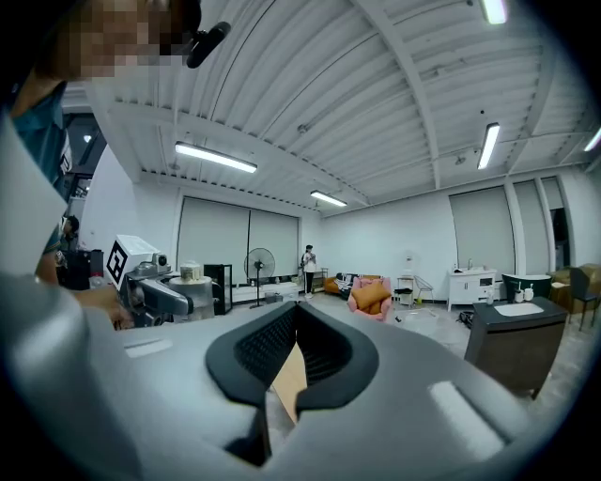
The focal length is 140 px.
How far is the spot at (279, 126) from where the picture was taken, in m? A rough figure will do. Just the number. 1.62
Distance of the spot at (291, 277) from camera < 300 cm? nope
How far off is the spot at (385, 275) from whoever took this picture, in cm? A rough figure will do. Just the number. 353
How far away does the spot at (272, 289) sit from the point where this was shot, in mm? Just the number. 4041
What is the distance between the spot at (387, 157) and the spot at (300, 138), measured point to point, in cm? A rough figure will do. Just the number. 157
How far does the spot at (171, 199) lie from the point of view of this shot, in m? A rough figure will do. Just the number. 2.66
